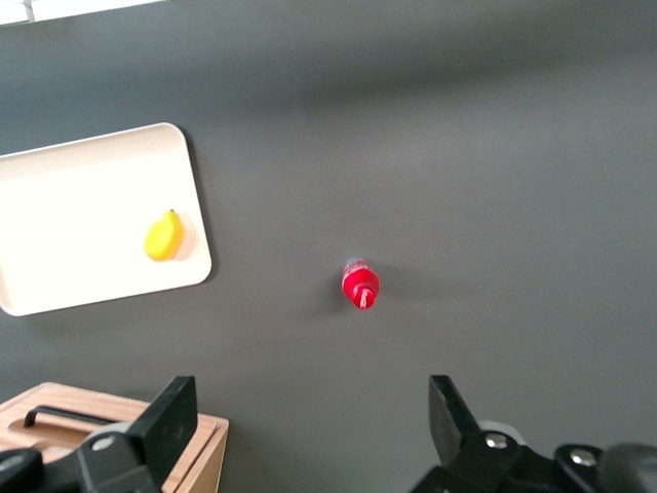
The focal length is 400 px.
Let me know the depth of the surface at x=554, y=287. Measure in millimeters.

Around 662 mm.

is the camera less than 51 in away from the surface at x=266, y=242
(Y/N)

Y

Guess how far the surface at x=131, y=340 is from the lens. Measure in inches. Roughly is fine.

27 in from the camera.

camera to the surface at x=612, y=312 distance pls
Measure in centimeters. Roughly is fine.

Roughly 67 cm from the viewpoint.

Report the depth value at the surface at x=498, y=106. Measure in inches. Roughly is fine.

Looks like 25 in.

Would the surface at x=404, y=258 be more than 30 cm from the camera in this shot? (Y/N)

Y

